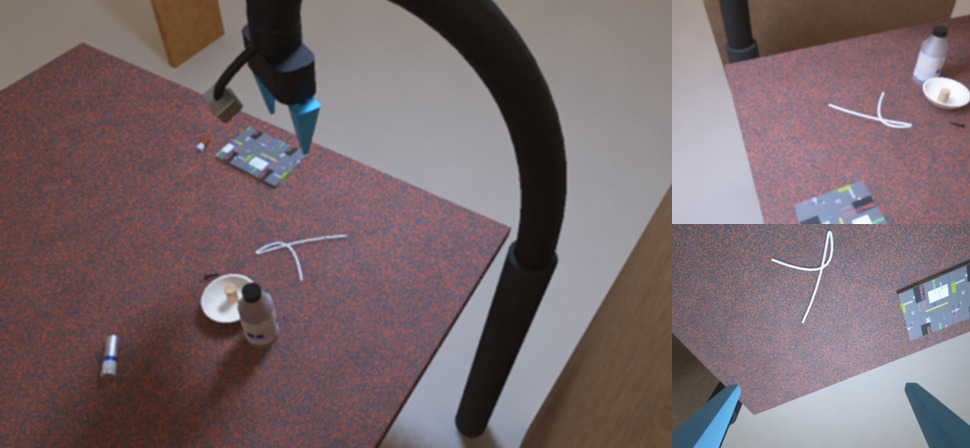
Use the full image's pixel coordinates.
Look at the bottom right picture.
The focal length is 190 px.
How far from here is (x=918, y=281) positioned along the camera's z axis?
0.37 m

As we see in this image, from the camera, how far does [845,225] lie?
322 mm

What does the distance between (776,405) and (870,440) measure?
1761 mm

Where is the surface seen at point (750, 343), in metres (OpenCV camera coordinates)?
(-0.158, 0.016, 0.423)

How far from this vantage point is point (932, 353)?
4.684ft

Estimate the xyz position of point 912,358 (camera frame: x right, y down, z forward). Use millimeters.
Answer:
(693, 172, 1440)

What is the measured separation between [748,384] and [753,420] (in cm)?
142.8

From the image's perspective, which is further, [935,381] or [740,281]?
[935,381]

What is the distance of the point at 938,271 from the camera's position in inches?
14.41

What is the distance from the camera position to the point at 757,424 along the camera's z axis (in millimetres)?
1721

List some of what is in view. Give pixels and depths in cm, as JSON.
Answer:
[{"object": "book", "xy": [936, 302], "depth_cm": 38.5}]

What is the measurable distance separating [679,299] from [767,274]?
0.18 metres

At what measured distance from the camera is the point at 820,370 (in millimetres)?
469

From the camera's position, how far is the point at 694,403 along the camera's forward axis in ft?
2.01

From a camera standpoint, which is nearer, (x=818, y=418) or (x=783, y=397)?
(x=783, y=397)

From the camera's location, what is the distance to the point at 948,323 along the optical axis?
1.348 feet

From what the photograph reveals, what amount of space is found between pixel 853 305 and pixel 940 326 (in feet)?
0.65

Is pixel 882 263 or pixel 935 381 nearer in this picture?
pixel 882 263
